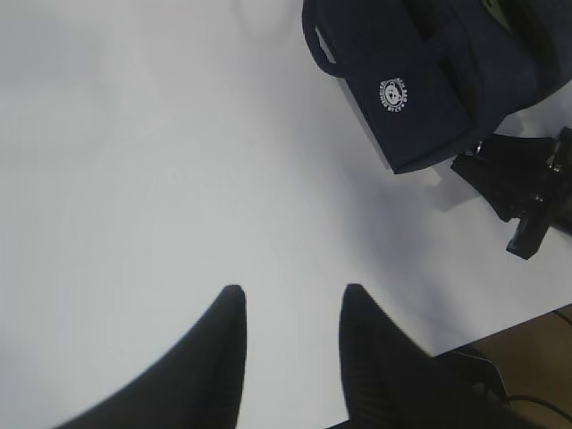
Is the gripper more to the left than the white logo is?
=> yes
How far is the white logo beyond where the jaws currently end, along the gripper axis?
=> 32cm
